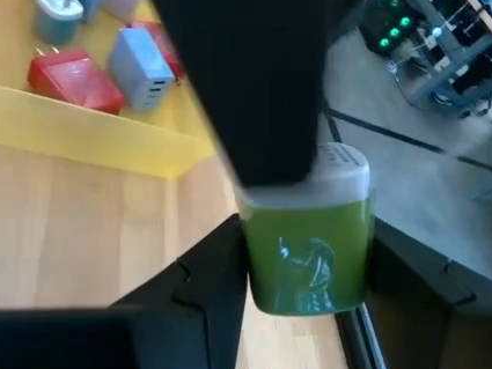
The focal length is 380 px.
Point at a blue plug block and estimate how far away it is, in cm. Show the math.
Position in the image: (139, 69)
Edges: (118, 34), (158, 100)
Size in pixels = √((158 − 118)² + (100 − 34)²) = 77 px
Physical size ≈ 6.4 cm
Depth = focal length × physical size / size in pixels = 380 × 6.4 / 77 = 31.6 cm
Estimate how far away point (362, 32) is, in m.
3.194
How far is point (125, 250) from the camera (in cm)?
26.8
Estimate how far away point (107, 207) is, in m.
0.277
